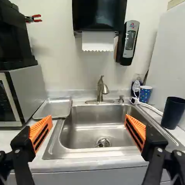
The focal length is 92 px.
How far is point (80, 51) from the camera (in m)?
0.75
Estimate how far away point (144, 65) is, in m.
0.82
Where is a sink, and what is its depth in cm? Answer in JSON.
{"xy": [92, 125], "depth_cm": 81.4}
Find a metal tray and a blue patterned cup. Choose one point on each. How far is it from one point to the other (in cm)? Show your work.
Metal tray: pixel (54, 108), depth ≈ 71.8 cm
Blue patterned cup: pixel (146, 94), depth ≈ 73.9 cm
Gap in the image plane ≈ 74.4 cm
Depth gap = 73.9 - 71.8 = 2.1 cm
Distance = √(gap in the image plane² + depth gap²) = √(74.4² + 2.1²) = 74.4 cm
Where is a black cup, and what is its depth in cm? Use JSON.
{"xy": [174, 113], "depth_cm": 46.8}
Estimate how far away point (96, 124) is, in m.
0.82
